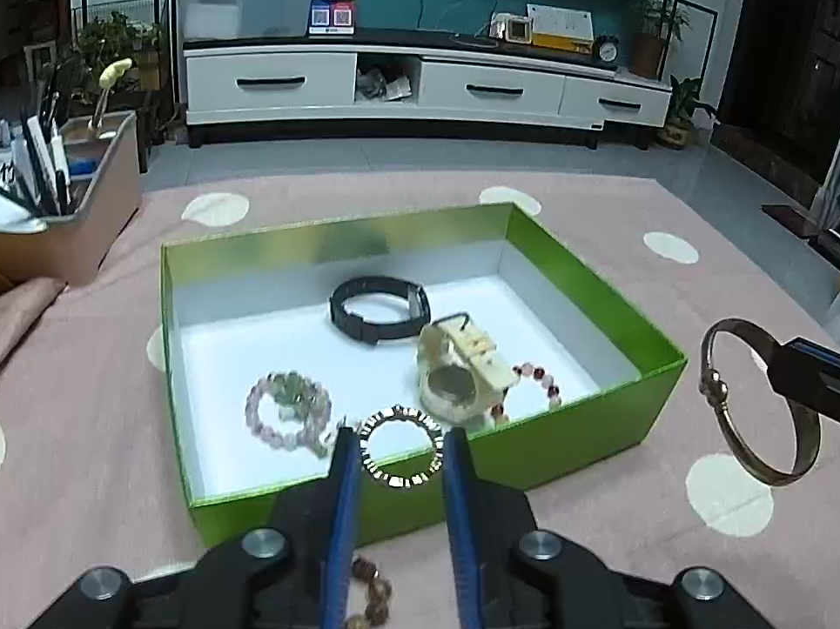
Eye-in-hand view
Looking at the black watch @ column 362, row 330, how wide is it?
(a) 4.6 cm (b) 7.1 cm
b
Measure the black watch @ column 362, row 330 to the green box @ column 527, row 451, straight line.
(a) 39.8 cm (b) 9.8 cm (c) 25.0 cm (d) 15.7 cm
d
I'd like to know which is nearer the camera: the green box @ column 527, row 451 or the black watch @ column 362, row 330.
(a) the black watch (b) the green box
b
